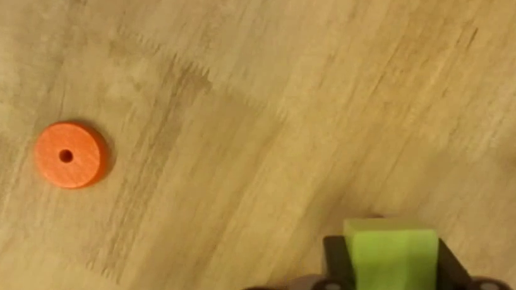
Q1. What does the orange disc at (71, 146) measure across in inches?
A1. To fit around the orange disc at (71, 146), the fingers should spread 1.5 inches.

Q2. Give me the range from the camera to the green block. I need it in inches.
A2. The green block lies at roughly 5.8 inches from the camera.

Q3. How far from the orange disc at (71, 146) is the green block at (390, 244) in inches?
A3. The distance separating the green block at (390, 244) and the orange disc at (71, 146) is roughly 7.4 inches.

